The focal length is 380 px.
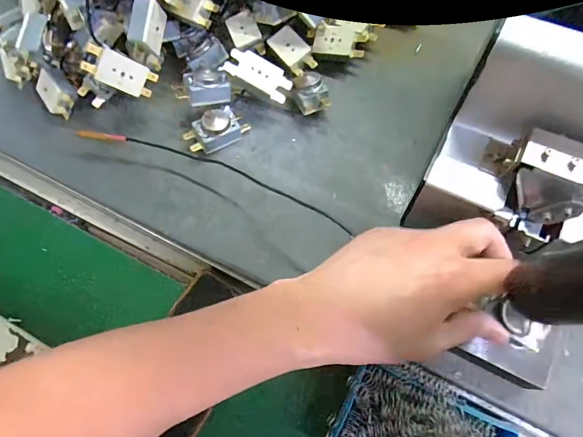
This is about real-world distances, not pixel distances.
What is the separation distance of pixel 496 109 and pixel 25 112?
43.3cm

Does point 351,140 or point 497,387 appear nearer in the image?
point 497,387

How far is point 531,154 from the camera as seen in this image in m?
0.224

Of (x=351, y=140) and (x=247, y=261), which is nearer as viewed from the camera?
(x=247, y=261)

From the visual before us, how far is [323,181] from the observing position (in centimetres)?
34.5

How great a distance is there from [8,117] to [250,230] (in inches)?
11.62

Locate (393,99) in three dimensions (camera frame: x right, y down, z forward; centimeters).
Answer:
(9.9, -11.6, 37.4)

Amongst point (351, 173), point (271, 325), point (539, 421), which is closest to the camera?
point (271, 325)

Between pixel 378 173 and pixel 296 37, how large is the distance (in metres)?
0.154

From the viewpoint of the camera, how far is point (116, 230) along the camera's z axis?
0.368 m

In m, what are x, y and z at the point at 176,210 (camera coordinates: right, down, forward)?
(-0.104, -0.007, 0.345)

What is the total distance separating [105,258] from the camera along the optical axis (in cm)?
36.6

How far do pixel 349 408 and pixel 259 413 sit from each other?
0.253ft

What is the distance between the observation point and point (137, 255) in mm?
362

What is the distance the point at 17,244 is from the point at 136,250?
4.87 inches

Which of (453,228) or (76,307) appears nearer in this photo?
(453,228)

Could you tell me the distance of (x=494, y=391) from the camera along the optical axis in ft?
0.891

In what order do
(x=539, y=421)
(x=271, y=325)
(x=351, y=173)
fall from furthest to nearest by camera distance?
(x=351, y=173) > (x=539, y=421) > (x=271, y=325)

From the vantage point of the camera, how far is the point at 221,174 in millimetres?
349

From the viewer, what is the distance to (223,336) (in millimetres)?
222

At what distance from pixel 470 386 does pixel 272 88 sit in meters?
0.287

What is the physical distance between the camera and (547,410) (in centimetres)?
26.7

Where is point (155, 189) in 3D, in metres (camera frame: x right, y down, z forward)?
(-0.126, -0.026, 0.354)
